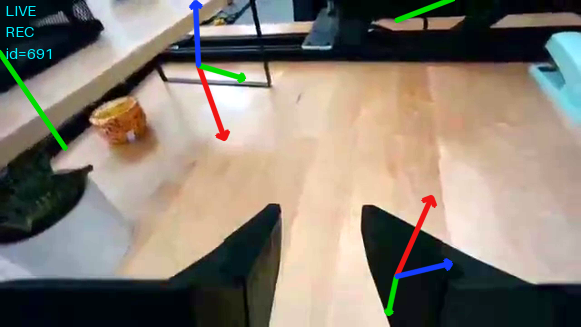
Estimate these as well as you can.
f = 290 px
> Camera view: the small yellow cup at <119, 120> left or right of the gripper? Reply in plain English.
I'm going with left.
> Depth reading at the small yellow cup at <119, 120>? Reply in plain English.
Maybe 381 mm.
